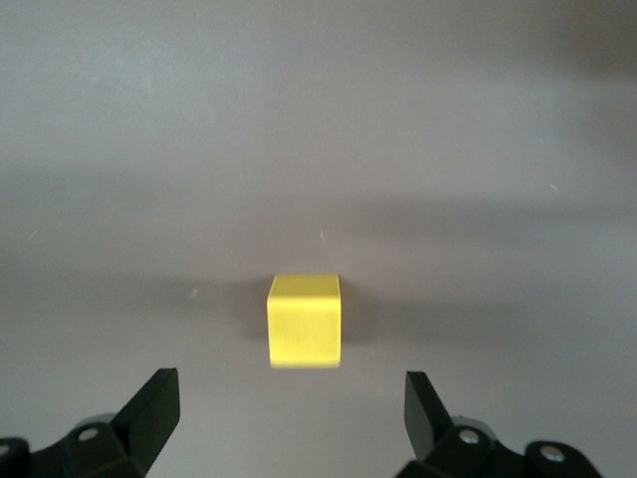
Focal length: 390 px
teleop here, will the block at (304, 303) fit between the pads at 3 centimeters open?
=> no
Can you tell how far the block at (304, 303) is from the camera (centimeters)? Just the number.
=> 25.8
